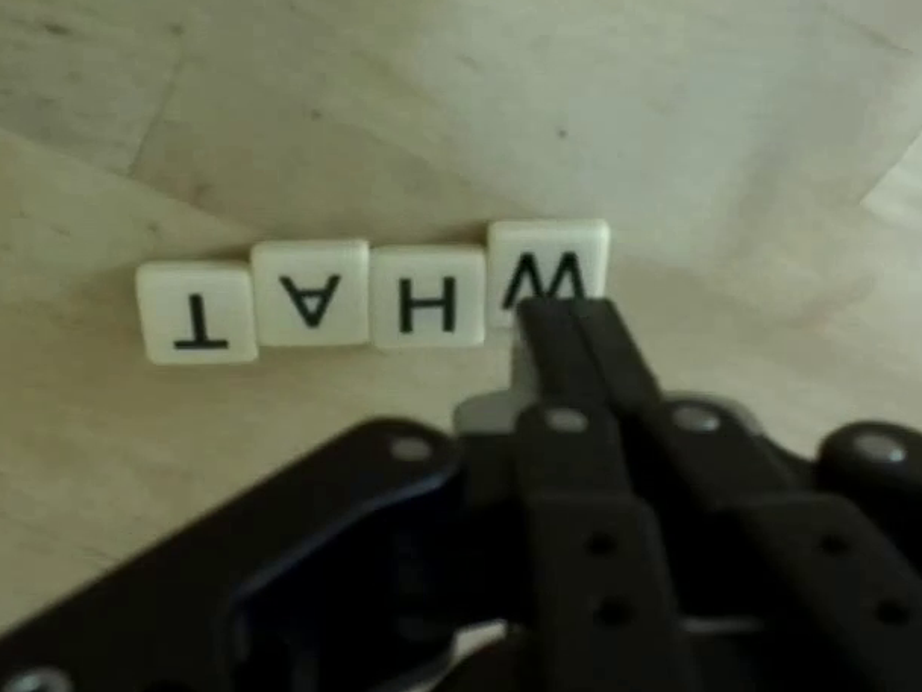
[request] I need the width of the block at (x=191, y=295). (in mm) No need to be exact.
[reply] Approximately 18 mm
